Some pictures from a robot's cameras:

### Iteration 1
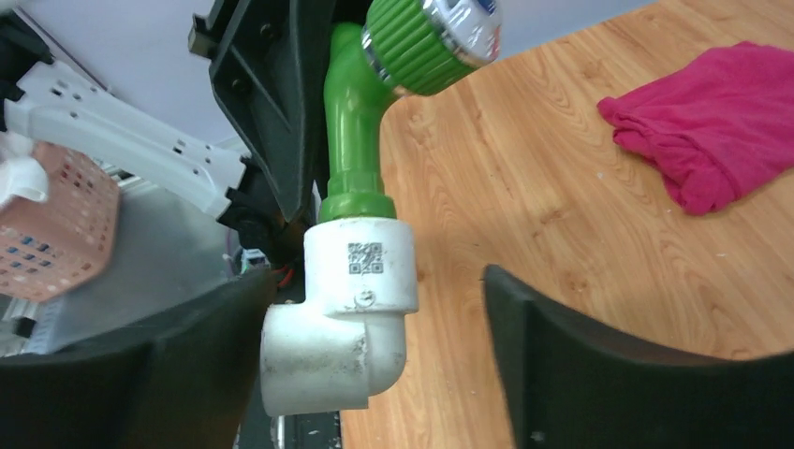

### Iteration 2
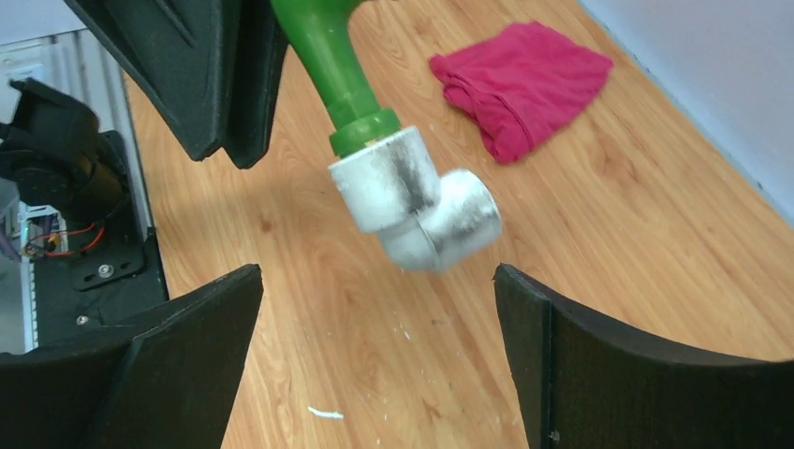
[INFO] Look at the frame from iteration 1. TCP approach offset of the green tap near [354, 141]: 0.032 m
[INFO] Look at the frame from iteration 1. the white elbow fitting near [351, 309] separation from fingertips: 0.034 m
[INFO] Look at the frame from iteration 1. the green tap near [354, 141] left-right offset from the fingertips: 0.008 m left
